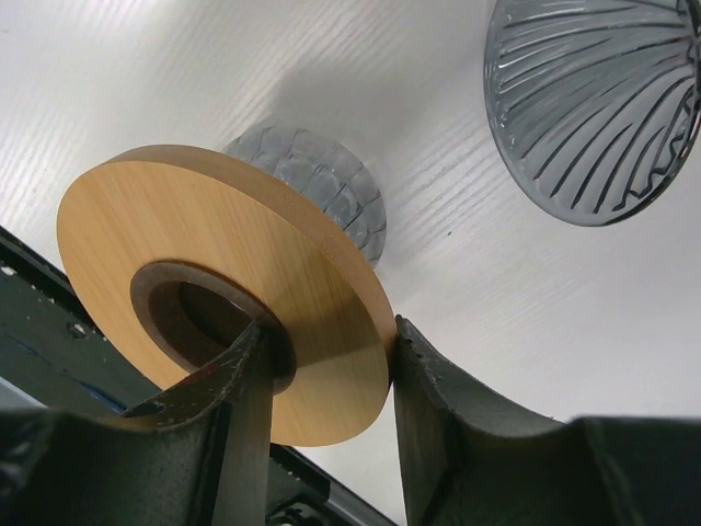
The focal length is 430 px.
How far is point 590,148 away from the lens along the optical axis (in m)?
0.222

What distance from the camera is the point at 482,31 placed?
0.663 feet

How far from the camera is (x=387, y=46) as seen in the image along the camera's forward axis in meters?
0.211

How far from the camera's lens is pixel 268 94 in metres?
0.230

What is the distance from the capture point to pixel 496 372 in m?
0.305

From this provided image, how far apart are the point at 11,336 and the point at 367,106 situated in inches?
13.50

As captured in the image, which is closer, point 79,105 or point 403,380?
point 403,380

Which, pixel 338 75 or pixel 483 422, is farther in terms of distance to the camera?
pixel 338 75

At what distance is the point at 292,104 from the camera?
23.1cm

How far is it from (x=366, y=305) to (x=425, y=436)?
0.126 ft

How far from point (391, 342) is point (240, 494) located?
59 mm

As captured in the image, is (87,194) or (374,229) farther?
(374,229)

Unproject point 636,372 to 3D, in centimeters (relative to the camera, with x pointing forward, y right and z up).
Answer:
(28.9, 19.5, -7.2)

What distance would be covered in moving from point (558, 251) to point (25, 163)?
33.5 cm

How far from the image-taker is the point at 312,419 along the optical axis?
0.147 meters

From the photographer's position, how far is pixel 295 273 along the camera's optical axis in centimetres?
10.9

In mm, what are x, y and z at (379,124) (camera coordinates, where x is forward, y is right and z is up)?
(230, 16, 76)

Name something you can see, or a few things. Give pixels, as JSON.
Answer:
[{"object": "wooden ring", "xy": [219, 274]}]
